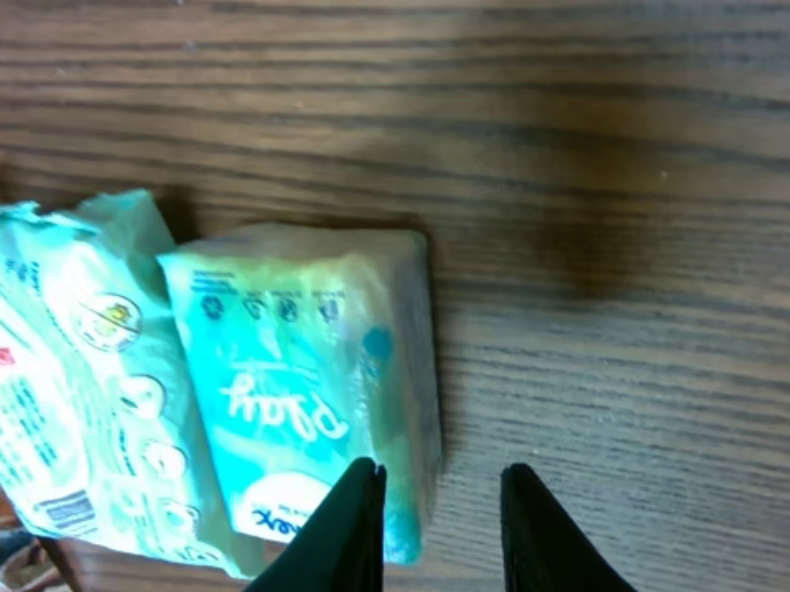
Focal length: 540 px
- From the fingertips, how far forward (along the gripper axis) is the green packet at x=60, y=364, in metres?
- 0.034 metres
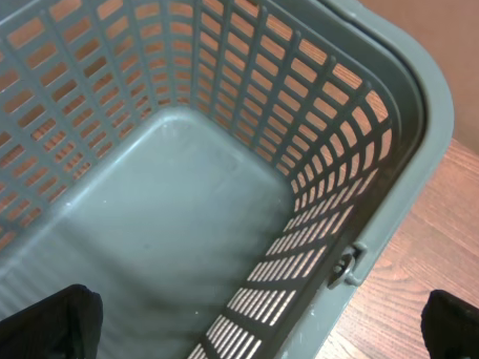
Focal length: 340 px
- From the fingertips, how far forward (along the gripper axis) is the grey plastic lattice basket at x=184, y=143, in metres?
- 0.375 metres
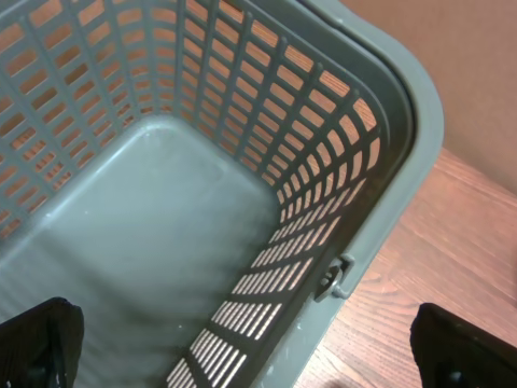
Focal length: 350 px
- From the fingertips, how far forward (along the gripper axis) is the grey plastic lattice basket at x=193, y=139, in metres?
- 0.393 metres
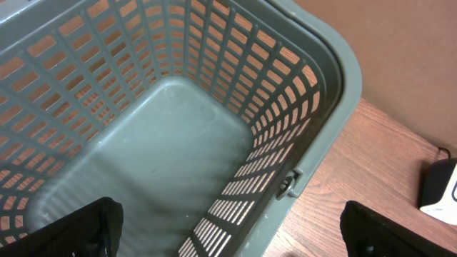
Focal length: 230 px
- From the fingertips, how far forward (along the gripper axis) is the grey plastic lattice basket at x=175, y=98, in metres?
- 0.377 metres
